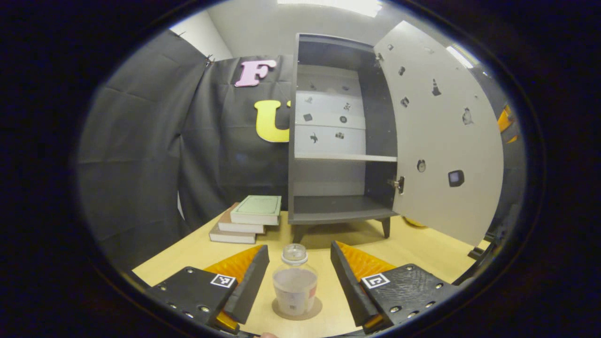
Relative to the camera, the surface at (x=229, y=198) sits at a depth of 858mm.
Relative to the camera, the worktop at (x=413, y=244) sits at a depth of 371mm.
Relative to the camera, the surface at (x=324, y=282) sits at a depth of 271mm.
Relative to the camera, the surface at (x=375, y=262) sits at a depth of 93mm.
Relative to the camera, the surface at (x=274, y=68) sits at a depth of 886mm.
